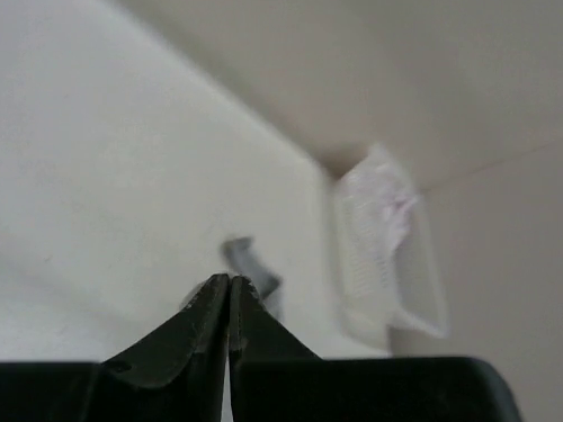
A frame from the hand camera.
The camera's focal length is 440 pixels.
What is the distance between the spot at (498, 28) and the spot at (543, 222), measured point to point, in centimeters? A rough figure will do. 39 cm.
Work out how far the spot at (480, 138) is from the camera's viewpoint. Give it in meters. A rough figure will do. 0.86 m.
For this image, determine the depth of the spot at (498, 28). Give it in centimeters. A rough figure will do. 65 cm.
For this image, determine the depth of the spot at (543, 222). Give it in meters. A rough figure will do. 0.86 m.
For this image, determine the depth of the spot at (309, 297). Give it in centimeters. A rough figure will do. 78 cm.
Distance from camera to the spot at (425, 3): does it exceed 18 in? Yes.
